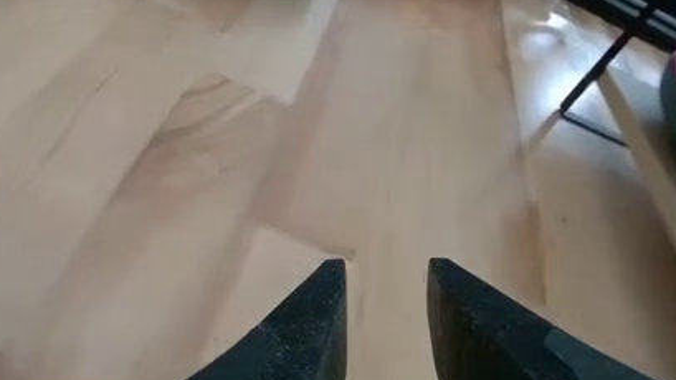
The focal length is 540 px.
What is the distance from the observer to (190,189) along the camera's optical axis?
203mm

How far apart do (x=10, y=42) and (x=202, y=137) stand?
0.08 meters

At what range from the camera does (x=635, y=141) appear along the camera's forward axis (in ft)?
0.99

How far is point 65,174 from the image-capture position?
0.606 ft

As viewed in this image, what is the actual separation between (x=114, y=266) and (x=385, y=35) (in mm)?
241

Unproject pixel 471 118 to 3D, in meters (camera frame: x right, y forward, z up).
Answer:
(0.081, 0.324, 0.043)

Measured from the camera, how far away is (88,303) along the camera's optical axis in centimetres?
16.0

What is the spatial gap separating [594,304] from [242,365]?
0.23 meters

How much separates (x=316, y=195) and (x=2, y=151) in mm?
115

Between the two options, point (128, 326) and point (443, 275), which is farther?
point (128, 326)

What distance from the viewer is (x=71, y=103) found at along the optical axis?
0.678 ft

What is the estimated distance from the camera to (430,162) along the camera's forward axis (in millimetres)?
277

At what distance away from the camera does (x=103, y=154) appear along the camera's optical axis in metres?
0.20

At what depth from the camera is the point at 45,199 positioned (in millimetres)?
176

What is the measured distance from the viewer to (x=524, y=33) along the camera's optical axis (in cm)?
45.4

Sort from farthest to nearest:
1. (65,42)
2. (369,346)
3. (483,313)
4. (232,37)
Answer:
(232,37) → (65,42) → (369,346) → (483,313)

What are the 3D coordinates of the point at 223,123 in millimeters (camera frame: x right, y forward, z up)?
(-49, 234, 29)

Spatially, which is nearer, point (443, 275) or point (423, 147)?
point (443, 275)

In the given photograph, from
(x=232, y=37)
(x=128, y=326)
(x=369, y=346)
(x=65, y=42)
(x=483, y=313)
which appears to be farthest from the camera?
(x=232, y=37)

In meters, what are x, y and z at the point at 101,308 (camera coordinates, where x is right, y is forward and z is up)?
(-0.070, 0.160, -0.035)

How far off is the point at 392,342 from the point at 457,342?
109 millimetres

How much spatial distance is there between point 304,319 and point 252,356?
13 mm

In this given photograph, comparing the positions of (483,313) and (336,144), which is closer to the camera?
(483,313)
